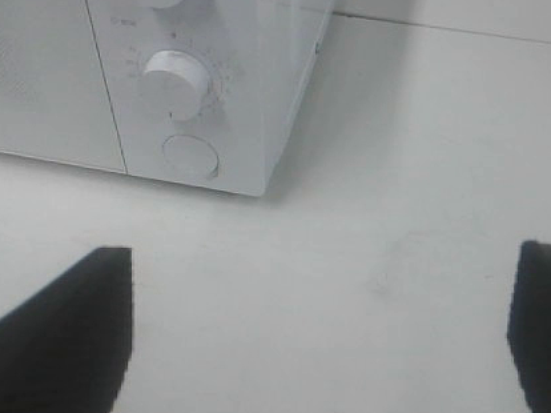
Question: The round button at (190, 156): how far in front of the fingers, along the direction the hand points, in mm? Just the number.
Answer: 275

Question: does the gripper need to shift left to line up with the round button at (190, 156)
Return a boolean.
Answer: True

